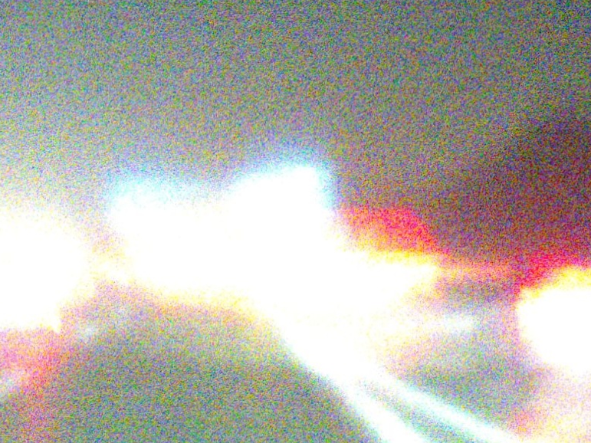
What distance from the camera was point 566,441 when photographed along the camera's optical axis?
19.6 metres

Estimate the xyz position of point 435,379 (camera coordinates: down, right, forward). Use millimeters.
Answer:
(1638, 1464, 27410)

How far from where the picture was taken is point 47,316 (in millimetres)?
42019

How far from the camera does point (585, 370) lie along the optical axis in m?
23.8

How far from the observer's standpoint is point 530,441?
19.6 metres

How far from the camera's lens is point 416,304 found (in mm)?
58327

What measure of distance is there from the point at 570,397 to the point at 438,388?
9.13ft

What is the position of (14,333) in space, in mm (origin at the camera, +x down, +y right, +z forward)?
(1788, -4489, 41870)

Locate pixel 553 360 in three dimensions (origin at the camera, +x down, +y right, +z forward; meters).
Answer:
(1.27, 2.37, 24.20)

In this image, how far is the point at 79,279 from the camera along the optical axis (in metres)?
42.2

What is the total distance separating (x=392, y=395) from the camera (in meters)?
25.4

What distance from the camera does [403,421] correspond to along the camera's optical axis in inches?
859

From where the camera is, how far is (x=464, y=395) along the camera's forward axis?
25369mm
